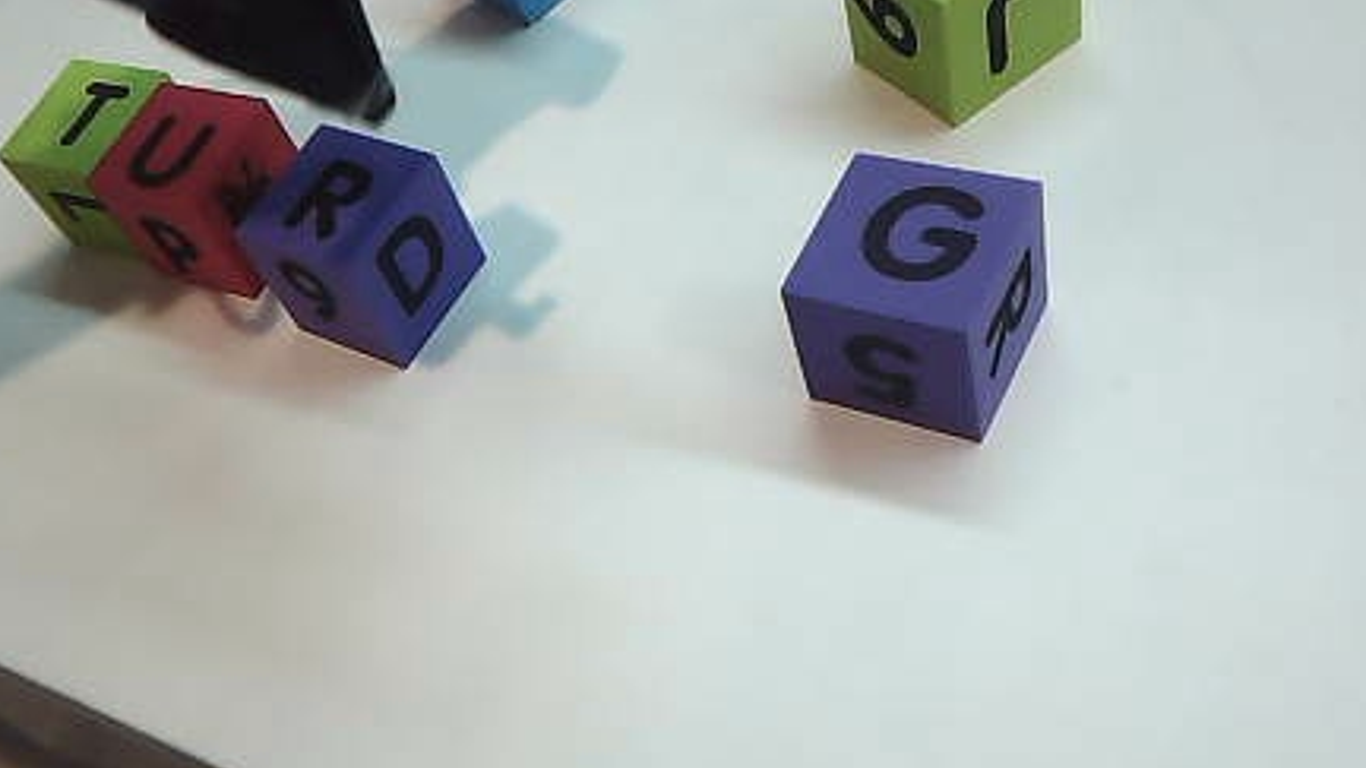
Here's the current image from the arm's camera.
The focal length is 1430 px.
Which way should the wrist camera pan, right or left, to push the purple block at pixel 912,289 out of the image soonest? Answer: left
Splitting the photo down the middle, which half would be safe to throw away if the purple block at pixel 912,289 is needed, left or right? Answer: left
